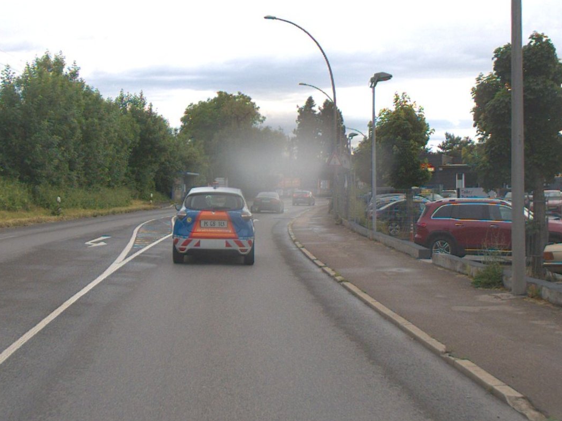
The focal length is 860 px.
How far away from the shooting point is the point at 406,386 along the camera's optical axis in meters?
6.93

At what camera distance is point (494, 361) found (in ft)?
25.5

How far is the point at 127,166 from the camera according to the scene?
229 feet

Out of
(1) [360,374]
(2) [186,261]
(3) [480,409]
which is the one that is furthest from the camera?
(2) [186,261]

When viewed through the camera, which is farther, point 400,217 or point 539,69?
point 400,217

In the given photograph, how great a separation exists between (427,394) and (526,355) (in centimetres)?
166

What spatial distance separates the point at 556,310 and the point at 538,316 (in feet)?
1.49

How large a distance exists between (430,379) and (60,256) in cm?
1216

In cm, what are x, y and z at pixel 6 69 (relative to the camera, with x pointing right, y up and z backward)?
(-1391, 682, -4252)

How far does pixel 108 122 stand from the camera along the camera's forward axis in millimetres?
59907

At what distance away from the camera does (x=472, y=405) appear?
6337mm

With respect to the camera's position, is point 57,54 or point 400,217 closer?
point 400,217

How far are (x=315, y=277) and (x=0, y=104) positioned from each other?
33229mm

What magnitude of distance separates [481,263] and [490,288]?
184 cm

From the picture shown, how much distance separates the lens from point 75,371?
7.00 metres

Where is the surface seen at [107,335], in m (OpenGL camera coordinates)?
(-1.79, -1.23, -8.80)

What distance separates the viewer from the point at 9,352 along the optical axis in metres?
7.55

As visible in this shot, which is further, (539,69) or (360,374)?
(539,69)

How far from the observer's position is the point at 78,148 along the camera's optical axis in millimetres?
51826

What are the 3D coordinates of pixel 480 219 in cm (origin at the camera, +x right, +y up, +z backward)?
(534, -22, -2364)

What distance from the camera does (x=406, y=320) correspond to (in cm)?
999

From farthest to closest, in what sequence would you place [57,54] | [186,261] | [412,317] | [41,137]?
[57,54]
[41,137]
[186,261]
[412,317]

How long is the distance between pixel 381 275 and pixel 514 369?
7755 millimetres
